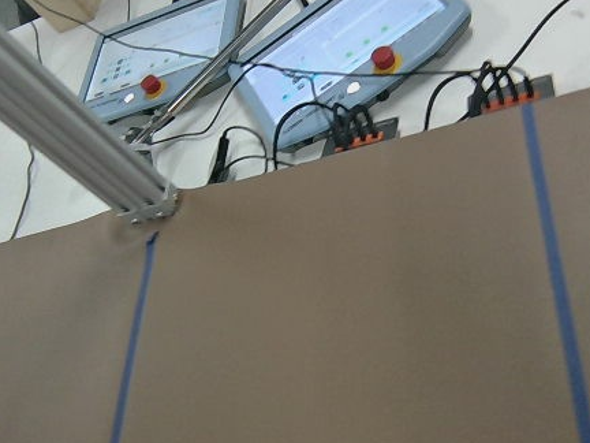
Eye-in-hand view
Prompt: Could you tell me how far apart the spot at (223, 338) and the spot at (268, 438) really are? No need to be exact.
Response: 108 mm

Prompt: dist the spot at (118, 189) to the spot at (365, 2)? No need to be exact.
Response: 431 mm

Prompt: Can you estimate how far the spot at (242, 254) is from the spot at (321, 88)? No need to be exact.
Response: 286 mm

